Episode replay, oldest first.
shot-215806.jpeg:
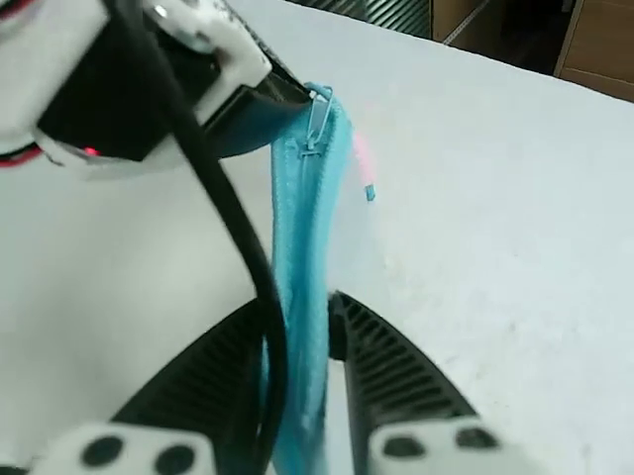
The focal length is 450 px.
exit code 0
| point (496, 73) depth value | 46cm |
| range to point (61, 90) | 11cm |
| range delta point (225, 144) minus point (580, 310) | -13cm |
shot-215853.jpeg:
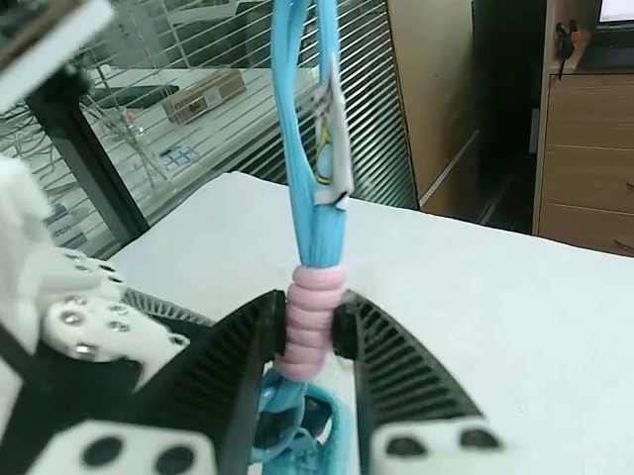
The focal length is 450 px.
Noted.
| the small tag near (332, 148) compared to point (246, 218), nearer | the small tag near (332, 148) |
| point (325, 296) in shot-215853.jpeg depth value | 12cm |
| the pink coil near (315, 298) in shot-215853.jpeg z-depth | 12cm |
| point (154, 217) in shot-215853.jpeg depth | 75cm |
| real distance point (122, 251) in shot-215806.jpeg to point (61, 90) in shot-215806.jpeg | 32cm |
